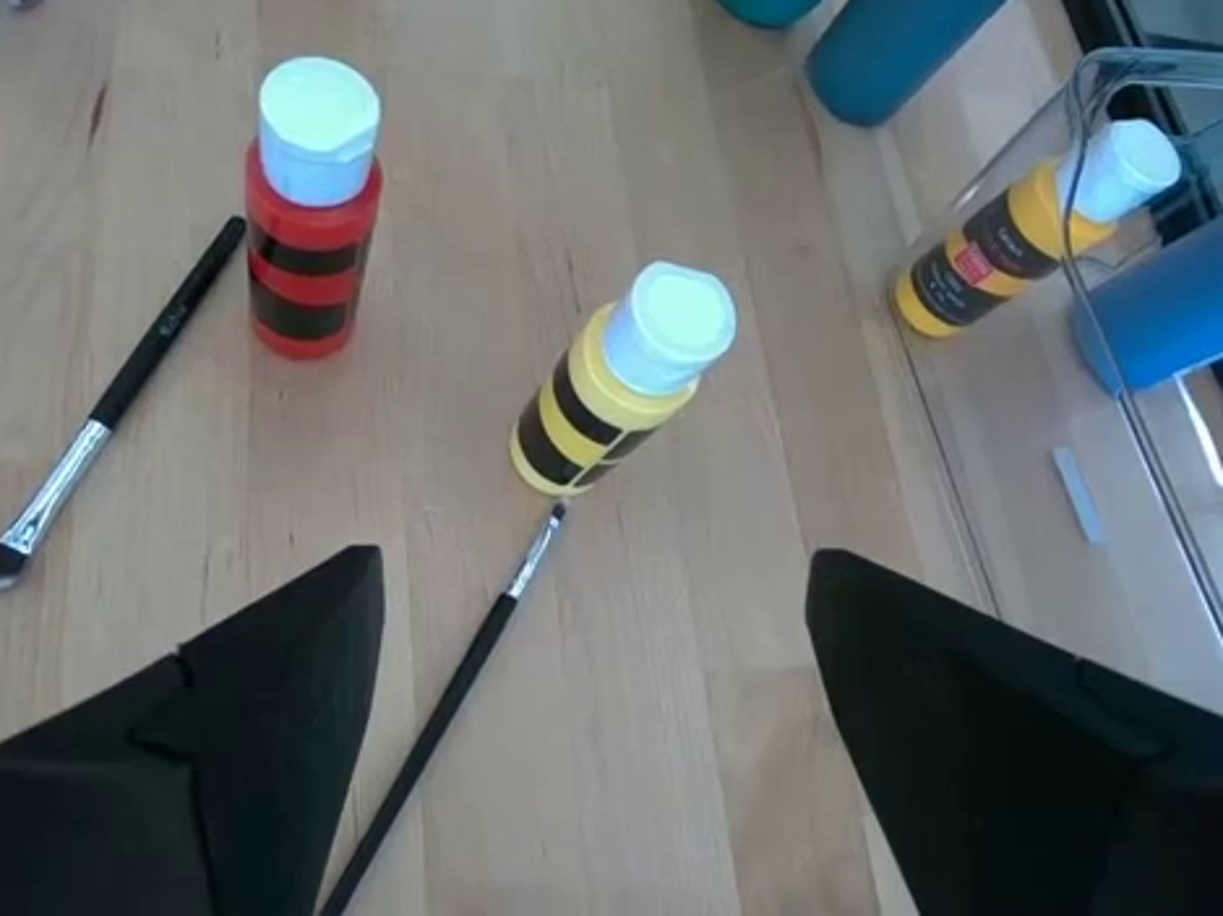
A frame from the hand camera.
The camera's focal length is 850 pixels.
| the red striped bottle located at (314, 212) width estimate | 32 millimeters |
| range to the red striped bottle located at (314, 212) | 206 millimeters |
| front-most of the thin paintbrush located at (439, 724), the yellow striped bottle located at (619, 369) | the yellow striped bottle |
